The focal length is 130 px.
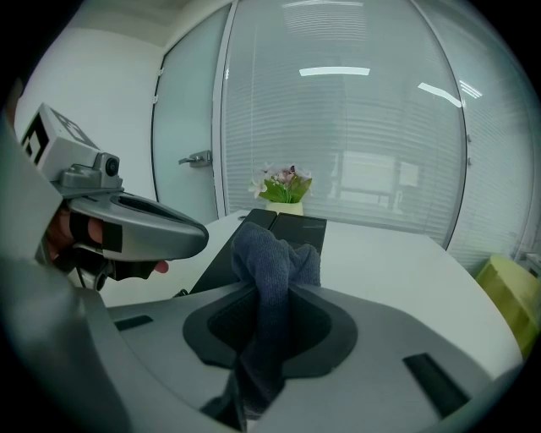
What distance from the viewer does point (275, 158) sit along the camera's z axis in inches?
18.94

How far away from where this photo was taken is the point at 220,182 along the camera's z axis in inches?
23.49

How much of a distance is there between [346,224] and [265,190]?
0.307 meters

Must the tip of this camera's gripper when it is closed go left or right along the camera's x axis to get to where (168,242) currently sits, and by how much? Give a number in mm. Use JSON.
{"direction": "left", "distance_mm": 65}

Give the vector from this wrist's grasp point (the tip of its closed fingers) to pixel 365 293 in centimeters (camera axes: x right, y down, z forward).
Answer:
(15.8, 6.9, 5.2)

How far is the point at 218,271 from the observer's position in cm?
13.3

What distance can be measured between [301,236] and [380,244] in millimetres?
297

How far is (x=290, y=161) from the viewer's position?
1.516ft

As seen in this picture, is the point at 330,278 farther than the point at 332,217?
No

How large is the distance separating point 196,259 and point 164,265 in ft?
0.504

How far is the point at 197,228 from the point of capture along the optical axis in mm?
96

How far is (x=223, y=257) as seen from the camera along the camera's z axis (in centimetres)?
14.7

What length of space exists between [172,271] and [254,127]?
22.25 inches

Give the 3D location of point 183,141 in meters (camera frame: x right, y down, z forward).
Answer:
(-0.553, -0.479, 0.647)

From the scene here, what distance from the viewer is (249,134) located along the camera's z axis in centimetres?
48.7

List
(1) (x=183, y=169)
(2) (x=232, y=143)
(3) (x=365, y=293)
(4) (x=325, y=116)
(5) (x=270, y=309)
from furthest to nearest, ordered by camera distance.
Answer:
(1) (x=183, y=169) → (2) (x=232, y=143) → (4) (x=325, y=116) → (3) (x=365, y=293) → (5) (x=270, y=309)

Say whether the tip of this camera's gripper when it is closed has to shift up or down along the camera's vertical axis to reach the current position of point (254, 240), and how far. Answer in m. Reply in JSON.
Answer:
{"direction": "up", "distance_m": 0.034}

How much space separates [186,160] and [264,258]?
2.375 feet

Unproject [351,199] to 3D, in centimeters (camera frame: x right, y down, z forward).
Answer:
(28.8, -6.5, 41.1)

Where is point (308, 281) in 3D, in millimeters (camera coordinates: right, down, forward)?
(33, 56, 102)

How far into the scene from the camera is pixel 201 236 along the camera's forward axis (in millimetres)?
96

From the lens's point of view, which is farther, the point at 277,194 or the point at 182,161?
the point at 182,161

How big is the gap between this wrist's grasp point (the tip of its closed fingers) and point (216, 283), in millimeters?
64

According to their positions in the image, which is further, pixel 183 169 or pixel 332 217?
pixel 183 169

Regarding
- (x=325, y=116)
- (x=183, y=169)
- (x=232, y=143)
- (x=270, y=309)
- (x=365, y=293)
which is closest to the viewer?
(x=270, y=309)

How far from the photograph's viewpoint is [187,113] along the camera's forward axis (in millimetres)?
573

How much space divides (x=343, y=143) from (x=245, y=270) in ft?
1.579
